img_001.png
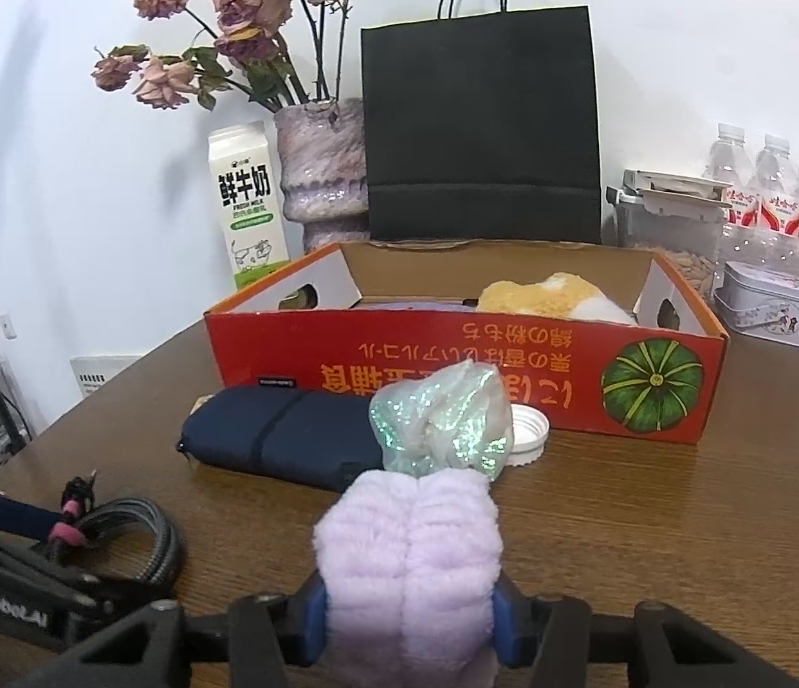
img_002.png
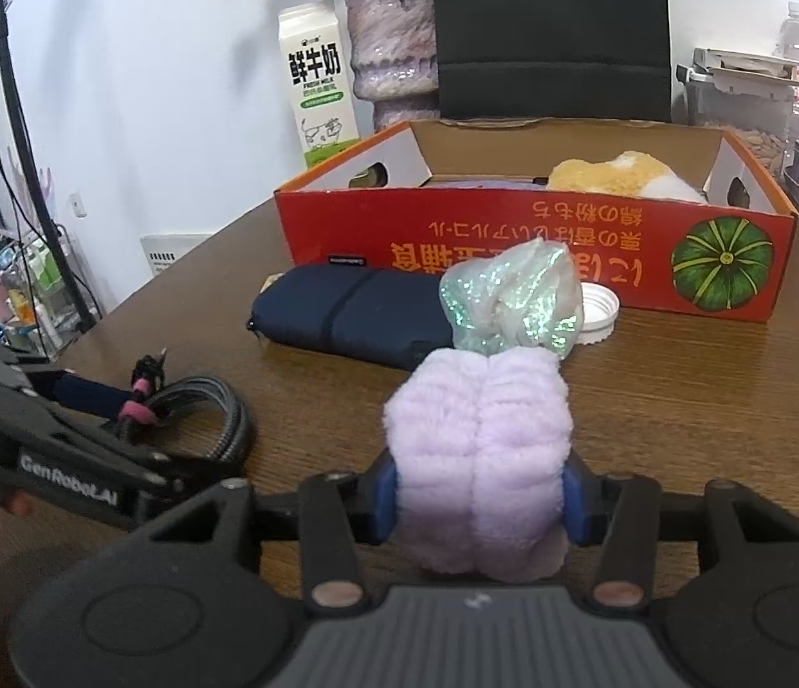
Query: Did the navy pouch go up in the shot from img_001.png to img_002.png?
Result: Yes.
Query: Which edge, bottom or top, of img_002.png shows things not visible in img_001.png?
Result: Bottom.
